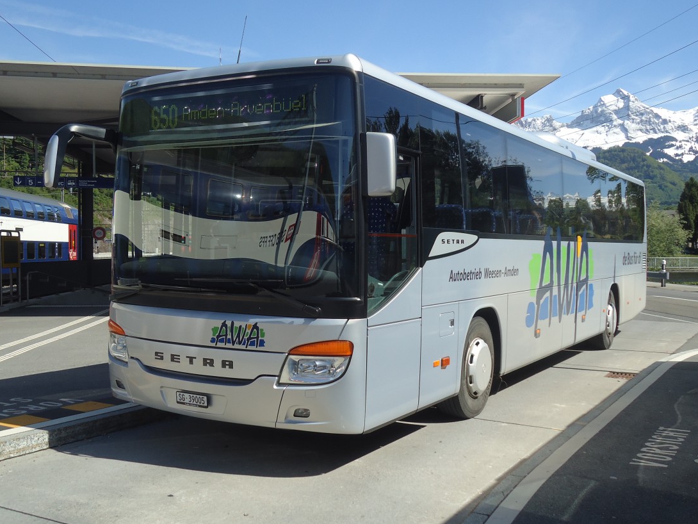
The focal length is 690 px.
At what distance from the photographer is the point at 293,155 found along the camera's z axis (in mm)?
5387

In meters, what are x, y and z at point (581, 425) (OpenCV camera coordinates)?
(2.42, 1.69, 7.19)

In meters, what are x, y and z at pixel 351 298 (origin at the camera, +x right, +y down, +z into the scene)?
(0.02, 0.27, 5.23)

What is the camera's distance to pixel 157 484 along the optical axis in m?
5.34

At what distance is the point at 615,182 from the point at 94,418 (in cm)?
1004

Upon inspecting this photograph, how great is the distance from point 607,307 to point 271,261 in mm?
8818

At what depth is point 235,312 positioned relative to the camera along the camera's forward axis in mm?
5433

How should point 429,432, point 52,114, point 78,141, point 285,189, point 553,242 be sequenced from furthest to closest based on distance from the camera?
point 78,141 > point 52,114 > point 553,242 > point 429,432 > point 285,189

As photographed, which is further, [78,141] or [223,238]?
[78,141]

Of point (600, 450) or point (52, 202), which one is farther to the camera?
point (52, 202)

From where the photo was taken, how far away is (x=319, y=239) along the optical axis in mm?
5276

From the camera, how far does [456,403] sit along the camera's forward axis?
7.11m

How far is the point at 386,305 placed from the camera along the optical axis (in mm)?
5597

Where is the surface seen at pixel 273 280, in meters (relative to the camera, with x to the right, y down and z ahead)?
(-0.57, 0.14, 5.31)

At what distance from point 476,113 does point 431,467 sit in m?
3.91

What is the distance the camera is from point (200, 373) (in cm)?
559

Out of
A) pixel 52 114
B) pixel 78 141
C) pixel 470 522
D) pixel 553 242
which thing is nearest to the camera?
pixel 470 522

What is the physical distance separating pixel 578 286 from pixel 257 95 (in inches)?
271

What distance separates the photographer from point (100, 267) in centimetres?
2857

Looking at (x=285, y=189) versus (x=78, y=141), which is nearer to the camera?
(x=285, y=189)

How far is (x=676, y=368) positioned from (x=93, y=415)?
8.36 m

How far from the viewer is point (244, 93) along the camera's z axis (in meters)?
5.64

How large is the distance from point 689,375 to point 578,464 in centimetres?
508
